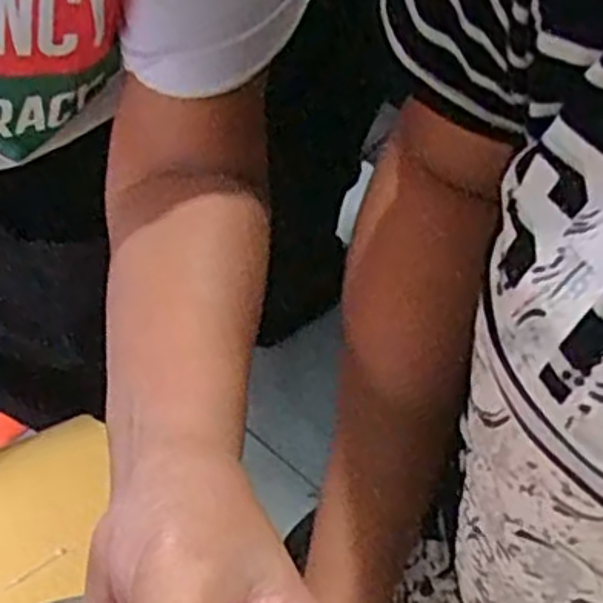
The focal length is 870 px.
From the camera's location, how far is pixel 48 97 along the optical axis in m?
0.426

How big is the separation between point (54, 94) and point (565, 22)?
27.0 cm

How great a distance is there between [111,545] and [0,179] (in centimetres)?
29.4

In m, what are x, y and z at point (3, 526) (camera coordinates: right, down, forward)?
(-0.228, 0.172, 0.633)

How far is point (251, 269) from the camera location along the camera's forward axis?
0.397 m

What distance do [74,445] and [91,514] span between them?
0.188ft

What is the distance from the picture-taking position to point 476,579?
0.953 ft

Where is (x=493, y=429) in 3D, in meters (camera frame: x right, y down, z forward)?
(0.053, 0.037, 0.252)

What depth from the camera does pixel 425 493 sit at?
402 millimetres

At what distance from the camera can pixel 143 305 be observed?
14.42 inches

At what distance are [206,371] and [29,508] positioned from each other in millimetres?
375

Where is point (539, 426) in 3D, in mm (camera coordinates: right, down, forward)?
(60, 33, 232)

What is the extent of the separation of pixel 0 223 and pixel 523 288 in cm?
38.3

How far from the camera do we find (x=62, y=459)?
0.664 m

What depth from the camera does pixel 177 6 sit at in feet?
1.257

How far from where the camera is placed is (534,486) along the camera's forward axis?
24.0cm

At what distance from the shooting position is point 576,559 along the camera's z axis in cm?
24.5

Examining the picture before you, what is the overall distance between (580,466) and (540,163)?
7.6 centimetres
